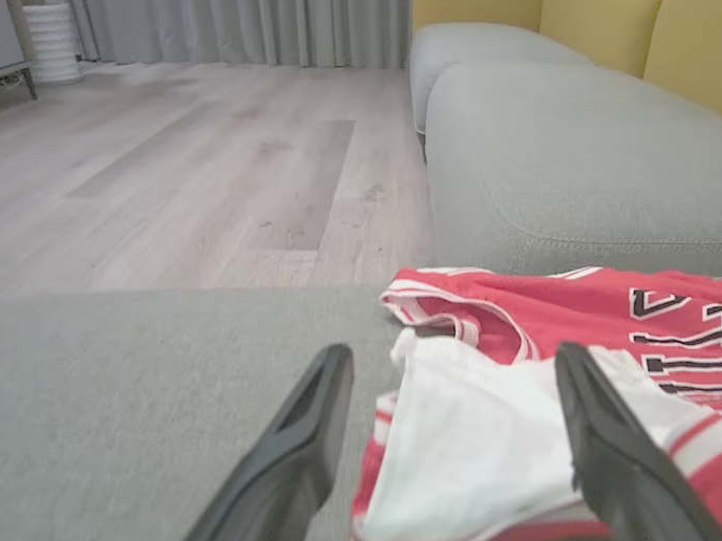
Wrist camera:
Say how far the surface at x=689, y=27 is from the surface at x=26, y=489.
(1) 1483mm (2) 2675mm
1

Tell me the distance from the viewpoint to the surface at x=26, y=489.
(1) 110mm (2) 223mm
2

Please tell me the depth of the surface at x=270, y=55 as seen from the camera.
(1) 6408mm (2) 3436mm
2

How much distance lies between the surface at x=270, y=55 and the surface at x=72, y=438, point to point?
(1) 3508mm (2) 5954mm
1

